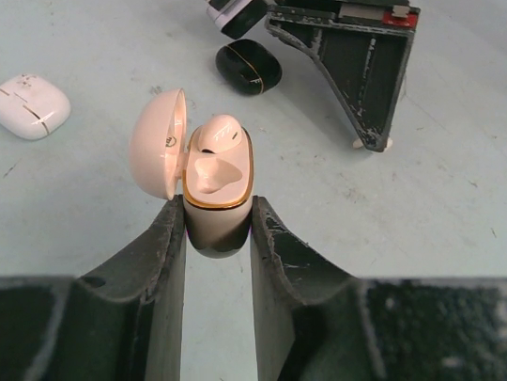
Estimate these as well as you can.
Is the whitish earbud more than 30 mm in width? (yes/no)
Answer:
No.
